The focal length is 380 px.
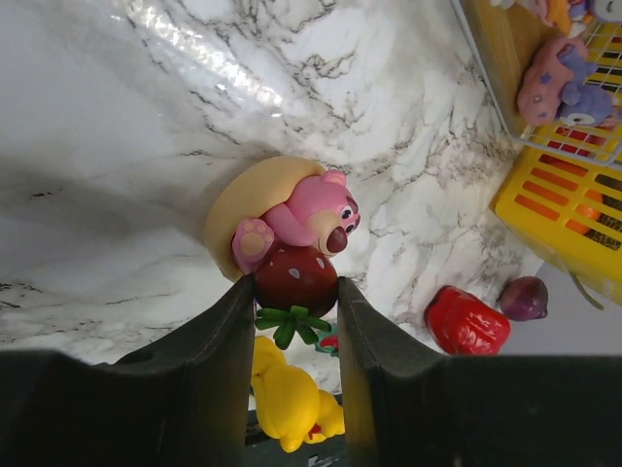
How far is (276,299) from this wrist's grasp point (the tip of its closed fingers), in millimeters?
17

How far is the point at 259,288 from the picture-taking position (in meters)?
0.136

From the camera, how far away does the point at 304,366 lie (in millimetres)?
284

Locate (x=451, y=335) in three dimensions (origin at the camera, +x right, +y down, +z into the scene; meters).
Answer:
(0.135, 0.095, 0.371)

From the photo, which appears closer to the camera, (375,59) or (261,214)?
(261,214)

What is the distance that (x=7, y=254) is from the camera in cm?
12.0

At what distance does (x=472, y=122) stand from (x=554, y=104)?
52 millimetres

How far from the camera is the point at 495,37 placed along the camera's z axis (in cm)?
22.3

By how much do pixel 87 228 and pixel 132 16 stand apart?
0.071 meters

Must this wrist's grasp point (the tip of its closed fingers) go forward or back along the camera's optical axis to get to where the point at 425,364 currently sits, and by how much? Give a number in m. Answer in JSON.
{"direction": "back", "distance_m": 0.081}

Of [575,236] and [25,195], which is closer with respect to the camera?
[25,195]

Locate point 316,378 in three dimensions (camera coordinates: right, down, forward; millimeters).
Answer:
(2, 113, 306)

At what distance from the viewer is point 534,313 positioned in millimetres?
565

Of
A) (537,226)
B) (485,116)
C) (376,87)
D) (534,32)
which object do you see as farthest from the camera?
(537,226)

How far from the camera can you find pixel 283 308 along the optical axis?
135mm

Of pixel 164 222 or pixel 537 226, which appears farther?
pixel 537 226

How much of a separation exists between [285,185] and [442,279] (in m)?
0.289

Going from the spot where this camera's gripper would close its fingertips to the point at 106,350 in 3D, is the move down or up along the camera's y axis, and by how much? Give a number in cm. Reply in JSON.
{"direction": "down", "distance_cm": 3.0}

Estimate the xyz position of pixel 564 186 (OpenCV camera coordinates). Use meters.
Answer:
(0.223, -0.046, 0.335)

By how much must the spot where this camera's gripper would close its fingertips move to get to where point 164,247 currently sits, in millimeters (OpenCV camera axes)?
(-55, -15, 8)

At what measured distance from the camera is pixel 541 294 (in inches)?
22.16

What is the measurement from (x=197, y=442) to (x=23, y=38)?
0.361 ft

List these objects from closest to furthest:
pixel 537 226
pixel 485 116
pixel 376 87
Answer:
pixel 376 87 → pixel 485 116 → pixel 537 226

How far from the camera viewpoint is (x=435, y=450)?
0.040m

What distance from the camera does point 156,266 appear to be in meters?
0.159

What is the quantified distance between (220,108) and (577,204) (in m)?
0.319

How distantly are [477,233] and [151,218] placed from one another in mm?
343
